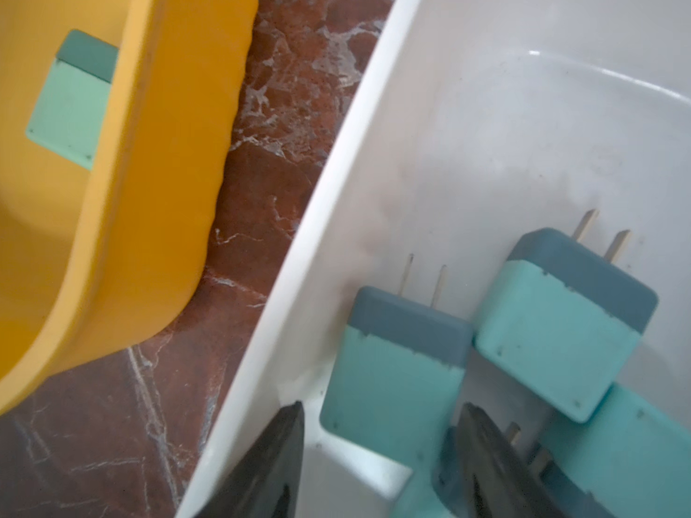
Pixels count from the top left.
Input: Which side edge, left or right, could the white bin located at (522, 128) reach only after the longer sideways trip?
Output: left
Input: Is the left half of the image free of the part of the white bin located at (522, 128)?
Output: yes
